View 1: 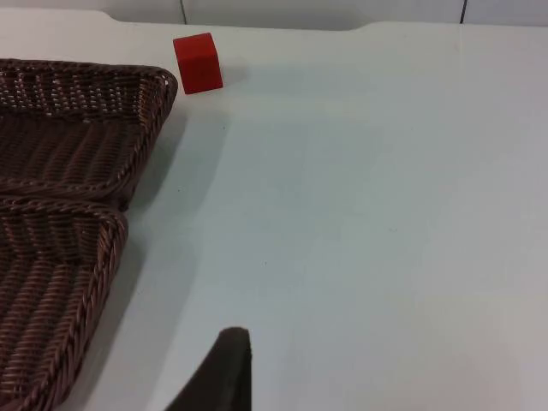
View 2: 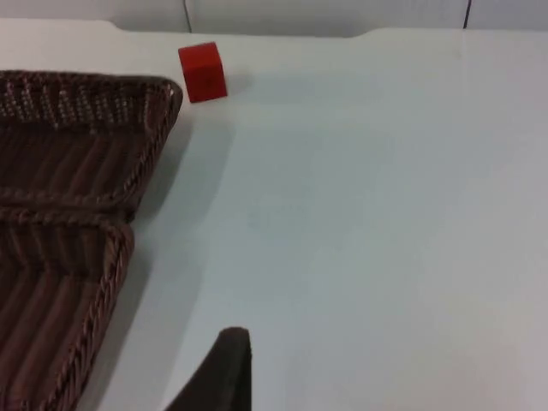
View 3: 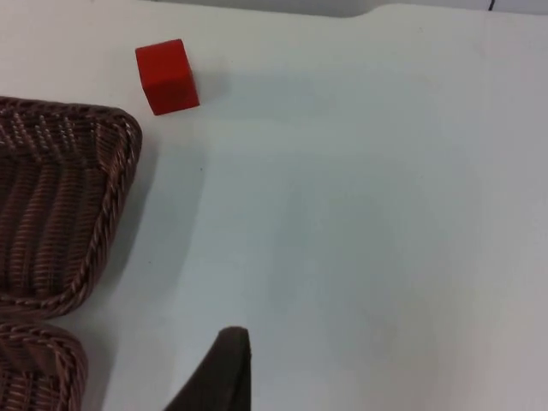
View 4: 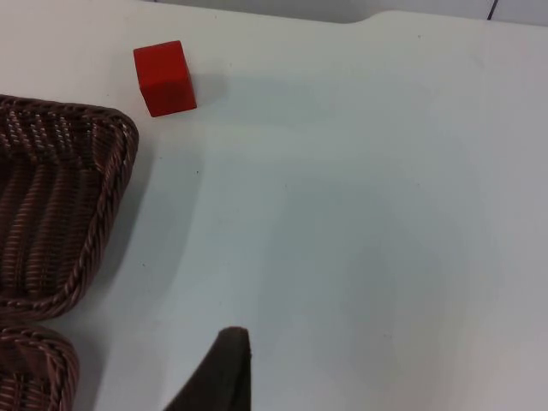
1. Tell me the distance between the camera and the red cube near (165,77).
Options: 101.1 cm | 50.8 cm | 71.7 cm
50.8 cm
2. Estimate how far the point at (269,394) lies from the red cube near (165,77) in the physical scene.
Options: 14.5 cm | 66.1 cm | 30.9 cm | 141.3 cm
30.9 cm
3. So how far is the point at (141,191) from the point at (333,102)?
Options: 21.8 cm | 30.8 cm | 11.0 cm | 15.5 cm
21.8 cm
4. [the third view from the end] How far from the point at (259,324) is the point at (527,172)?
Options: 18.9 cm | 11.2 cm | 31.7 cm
31.7 cm
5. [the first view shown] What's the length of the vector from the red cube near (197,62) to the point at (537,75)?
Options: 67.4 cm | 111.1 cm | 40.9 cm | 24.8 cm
40.9 cm
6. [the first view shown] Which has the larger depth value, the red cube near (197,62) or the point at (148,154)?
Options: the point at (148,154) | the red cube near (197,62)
the red cube near (197,62)
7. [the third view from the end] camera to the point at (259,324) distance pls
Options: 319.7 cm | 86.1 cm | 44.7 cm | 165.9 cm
44.7 cm
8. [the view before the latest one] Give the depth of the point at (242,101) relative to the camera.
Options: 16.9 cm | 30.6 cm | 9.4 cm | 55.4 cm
55.4 cm
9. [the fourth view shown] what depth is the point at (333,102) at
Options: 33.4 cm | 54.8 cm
54.8 cm
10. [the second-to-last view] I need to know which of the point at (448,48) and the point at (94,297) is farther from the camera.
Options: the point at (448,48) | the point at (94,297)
the point at (448,48)
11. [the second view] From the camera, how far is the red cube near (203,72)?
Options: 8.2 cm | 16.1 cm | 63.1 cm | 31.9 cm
63.1 cm
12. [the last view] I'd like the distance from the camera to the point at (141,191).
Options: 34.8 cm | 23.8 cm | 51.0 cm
51.0 cm
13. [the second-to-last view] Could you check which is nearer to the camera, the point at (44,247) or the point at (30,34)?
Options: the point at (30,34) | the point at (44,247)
the point at (44,247)
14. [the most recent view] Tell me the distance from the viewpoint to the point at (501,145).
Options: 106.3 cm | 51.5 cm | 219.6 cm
51.5 cm
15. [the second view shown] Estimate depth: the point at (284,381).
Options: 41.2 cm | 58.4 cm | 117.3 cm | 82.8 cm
41.2 cm
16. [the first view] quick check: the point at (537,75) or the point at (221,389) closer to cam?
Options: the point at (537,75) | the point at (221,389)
the point at (221,389)
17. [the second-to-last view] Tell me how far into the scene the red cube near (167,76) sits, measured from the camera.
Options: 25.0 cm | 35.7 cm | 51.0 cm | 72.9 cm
51.0 cm
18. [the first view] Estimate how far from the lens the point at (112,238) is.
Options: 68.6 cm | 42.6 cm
42.6 cm
